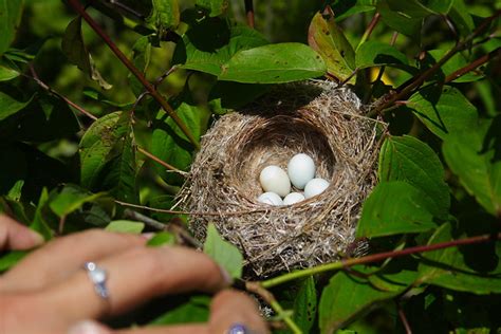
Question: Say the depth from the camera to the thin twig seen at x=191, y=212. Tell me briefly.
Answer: I'd estimate 0.456 meters.

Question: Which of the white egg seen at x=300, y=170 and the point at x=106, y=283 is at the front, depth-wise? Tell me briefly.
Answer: The point at x=106, y=283 is the nearer one.

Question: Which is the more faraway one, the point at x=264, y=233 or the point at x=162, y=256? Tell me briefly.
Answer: The point at x=264, y=233 is further.

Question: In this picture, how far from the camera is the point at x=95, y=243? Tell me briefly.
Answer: 0.335 meters or so.

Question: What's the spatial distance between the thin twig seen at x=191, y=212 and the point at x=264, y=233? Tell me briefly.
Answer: Approximately 0.032 meters.

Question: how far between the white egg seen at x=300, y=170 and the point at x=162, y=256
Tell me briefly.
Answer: Close to 0.222 meters.

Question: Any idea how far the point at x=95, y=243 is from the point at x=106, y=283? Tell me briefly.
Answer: It comes to 0.020 meters.

